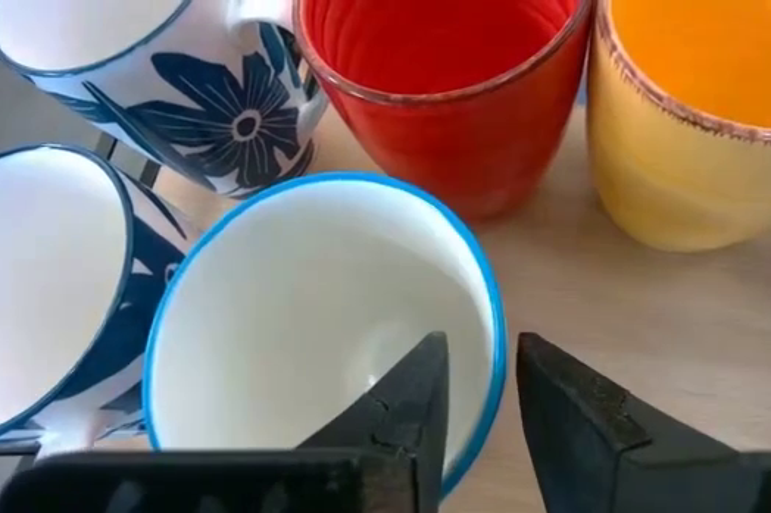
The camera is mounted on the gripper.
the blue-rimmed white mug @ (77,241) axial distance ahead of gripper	1 in
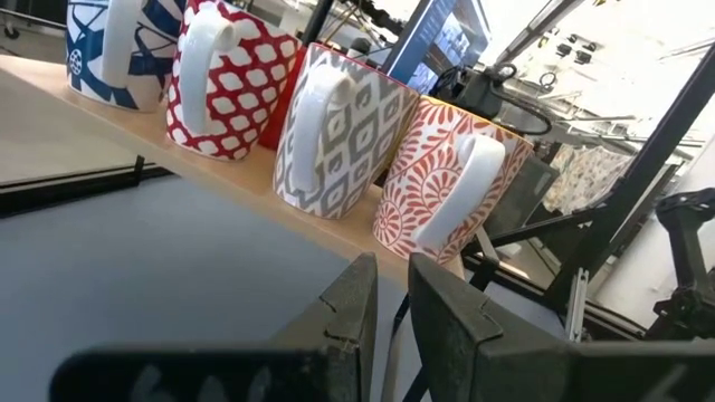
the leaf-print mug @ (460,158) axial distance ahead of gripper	5 in
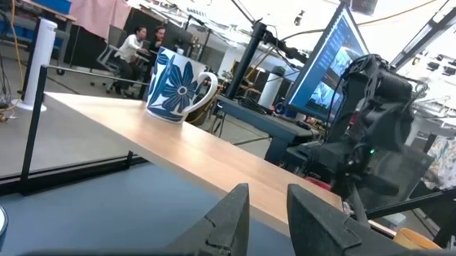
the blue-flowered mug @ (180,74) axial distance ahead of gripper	13 in
